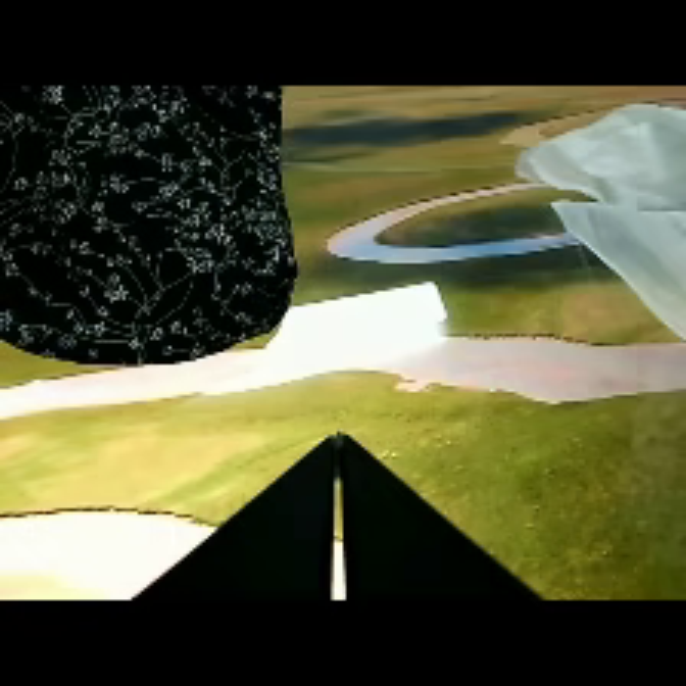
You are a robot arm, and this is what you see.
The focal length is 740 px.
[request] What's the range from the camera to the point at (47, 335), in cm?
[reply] Roughly 49.6 centimeters from the viewpoint.
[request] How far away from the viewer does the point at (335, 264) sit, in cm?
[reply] 57.1 centimeters.
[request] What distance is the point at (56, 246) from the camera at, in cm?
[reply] Approximately 49.9 centimeters.
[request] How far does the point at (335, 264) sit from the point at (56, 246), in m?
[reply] Roughly 0.204 meters in a straight line.
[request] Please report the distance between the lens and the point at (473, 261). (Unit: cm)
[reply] Somewhere near 58.7 centimeters.
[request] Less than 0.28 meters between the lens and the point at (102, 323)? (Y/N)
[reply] N.
